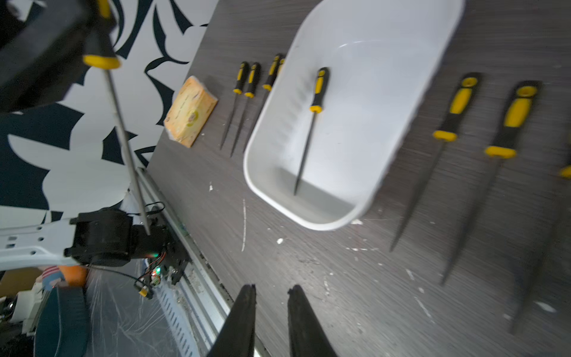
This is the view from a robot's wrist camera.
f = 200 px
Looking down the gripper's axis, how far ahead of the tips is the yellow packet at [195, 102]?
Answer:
Roughly 38.9 centimetres.
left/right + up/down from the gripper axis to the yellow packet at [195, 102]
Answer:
Left 17.4 centimetres, then up 3.6 centimetres.
